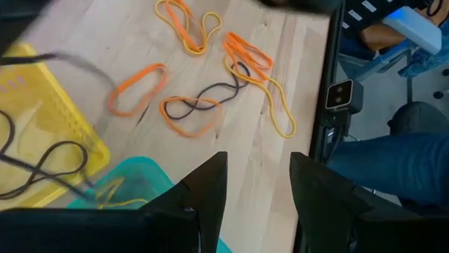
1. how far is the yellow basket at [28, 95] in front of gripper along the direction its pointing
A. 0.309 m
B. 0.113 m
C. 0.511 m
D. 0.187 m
B.
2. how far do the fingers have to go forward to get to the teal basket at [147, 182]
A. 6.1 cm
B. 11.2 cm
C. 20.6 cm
B.
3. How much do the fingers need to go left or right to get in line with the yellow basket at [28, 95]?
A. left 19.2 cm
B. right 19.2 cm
A.
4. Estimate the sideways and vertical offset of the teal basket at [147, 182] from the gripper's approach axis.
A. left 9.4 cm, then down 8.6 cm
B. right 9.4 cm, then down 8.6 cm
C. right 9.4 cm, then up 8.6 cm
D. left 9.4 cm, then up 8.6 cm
A.
